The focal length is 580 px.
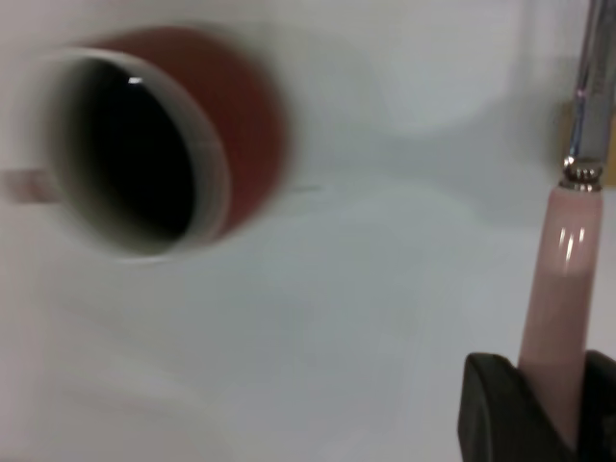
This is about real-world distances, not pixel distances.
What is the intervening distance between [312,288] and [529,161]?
13.0 cm

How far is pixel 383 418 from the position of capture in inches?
13.54

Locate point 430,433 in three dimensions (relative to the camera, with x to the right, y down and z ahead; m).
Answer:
(0.073, 0.114, 0.338)

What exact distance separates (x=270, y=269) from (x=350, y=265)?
4.6 centimetres

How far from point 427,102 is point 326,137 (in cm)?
5.1

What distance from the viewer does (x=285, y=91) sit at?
28.7cm

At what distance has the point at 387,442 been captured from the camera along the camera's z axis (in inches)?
13.74

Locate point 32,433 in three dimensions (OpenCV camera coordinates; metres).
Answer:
(-0.199, 0.146, 0.434)

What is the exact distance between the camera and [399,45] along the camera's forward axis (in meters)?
0.266

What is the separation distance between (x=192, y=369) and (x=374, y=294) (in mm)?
132

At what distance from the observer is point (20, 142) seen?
342 millimetres

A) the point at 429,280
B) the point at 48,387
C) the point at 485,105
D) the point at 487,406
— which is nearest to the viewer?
the point at 487,406

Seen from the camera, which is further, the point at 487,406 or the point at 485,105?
the point at 485,105

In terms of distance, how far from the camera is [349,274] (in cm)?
31.6

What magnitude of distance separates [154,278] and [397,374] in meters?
0.153

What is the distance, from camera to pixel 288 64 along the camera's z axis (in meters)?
0.282

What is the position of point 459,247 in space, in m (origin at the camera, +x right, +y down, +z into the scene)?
(0.078, 0.006, 0.294)

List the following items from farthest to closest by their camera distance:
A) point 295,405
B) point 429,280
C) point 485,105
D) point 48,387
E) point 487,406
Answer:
1. point 48,387
2. point 295,405
3. point 429,280
4. point 485,105
5. point 487,406

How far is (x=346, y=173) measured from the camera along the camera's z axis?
295 mm

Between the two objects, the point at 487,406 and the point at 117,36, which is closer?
the point at 487,406

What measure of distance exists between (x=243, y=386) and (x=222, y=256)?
0.088 meters

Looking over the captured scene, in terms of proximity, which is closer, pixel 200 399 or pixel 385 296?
pixel 385 296

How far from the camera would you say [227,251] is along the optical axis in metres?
0.331
